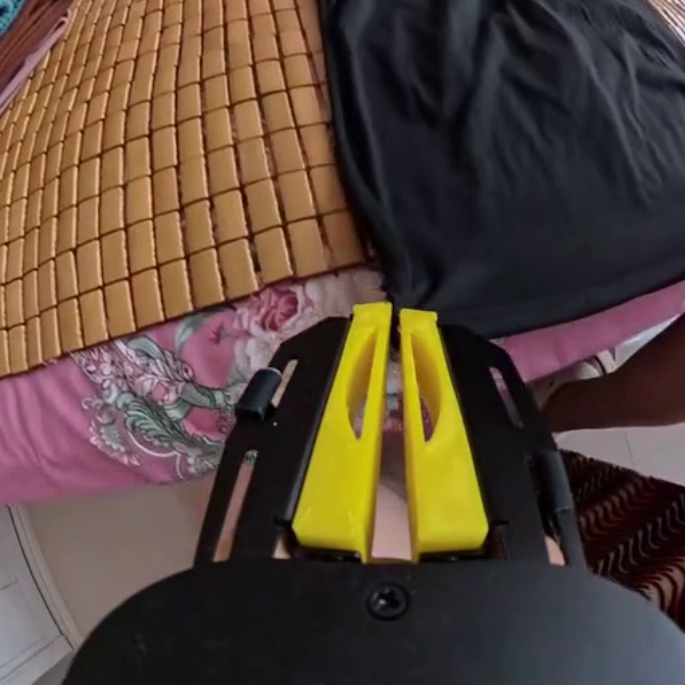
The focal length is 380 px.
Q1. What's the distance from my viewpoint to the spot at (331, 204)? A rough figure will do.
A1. Depth: 26 centimeters.

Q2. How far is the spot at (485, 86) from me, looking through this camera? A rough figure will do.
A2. The camera is 26 centimeters from the spot at (485, 86).

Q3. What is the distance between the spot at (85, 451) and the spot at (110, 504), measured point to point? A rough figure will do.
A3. Around 71 centimeters, point to point.

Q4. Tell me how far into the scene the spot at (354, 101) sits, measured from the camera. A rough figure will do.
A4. It's roughly 27 centimeters from the lens.

